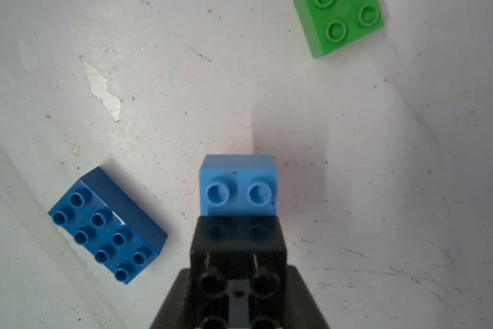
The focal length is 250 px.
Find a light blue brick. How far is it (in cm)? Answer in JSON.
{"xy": [238, 180], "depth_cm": 9.7}
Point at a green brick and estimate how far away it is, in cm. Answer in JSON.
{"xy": [336, 4], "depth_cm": 11.9}
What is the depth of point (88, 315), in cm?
18.8
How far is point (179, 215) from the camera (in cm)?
16.7
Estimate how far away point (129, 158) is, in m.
0.159
